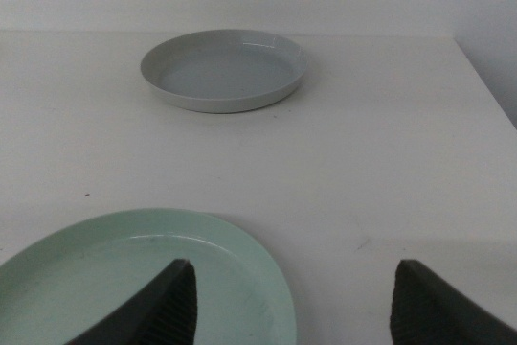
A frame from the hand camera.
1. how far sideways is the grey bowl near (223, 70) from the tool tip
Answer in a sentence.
The side offset from the fingertips to the grey bowl near (223, 70) works out to 6.7 centimeters to the left.
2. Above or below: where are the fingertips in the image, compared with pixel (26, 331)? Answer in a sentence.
The fingertips appear above pixel (26, 331) in the image.
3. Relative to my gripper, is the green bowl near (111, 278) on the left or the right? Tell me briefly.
The green bowl near (111, 278) lies to the gripper's left.
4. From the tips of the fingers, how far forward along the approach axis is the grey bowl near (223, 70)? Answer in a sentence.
Looking down the gripper's axis, the fingertips are behind the grey bowl near (223, 70) by 42.7 centimeters.
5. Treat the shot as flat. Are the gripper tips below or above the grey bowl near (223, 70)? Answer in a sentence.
The gripper tips appear below the grey bowl near (223, 70) in the shot.
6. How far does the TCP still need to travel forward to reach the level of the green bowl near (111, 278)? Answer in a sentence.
The fingertips would draw level with the green bowl near (111, 278) after a forward move of 13.1 centimeters.
